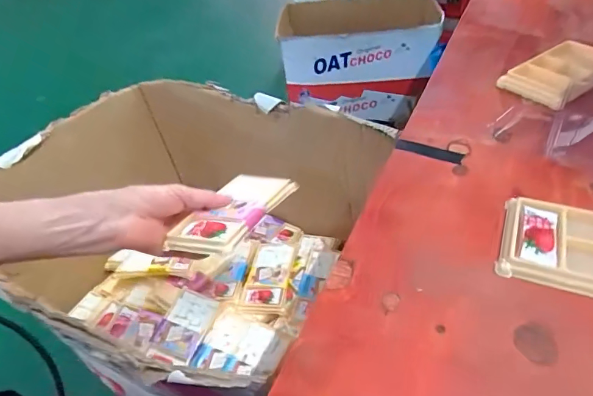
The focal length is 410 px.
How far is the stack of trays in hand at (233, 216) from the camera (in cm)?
42.5
